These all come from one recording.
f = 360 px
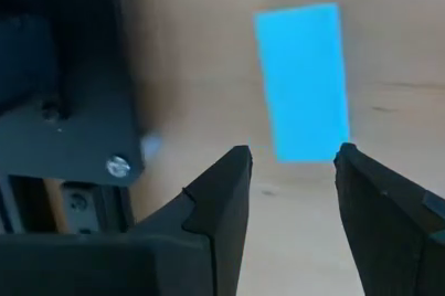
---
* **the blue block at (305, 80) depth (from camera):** 13.5 centimeters
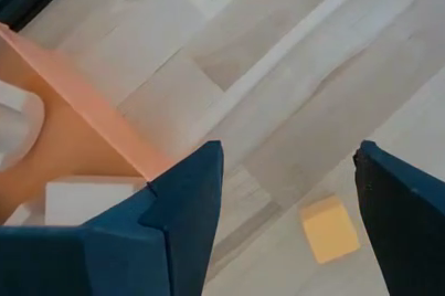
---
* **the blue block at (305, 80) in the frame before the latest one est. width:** 3.0 centimeters
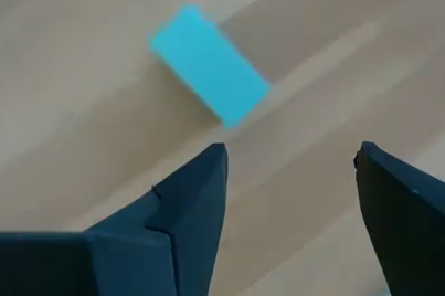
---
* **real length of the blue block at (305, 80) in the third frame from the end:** 6.1 centimeters
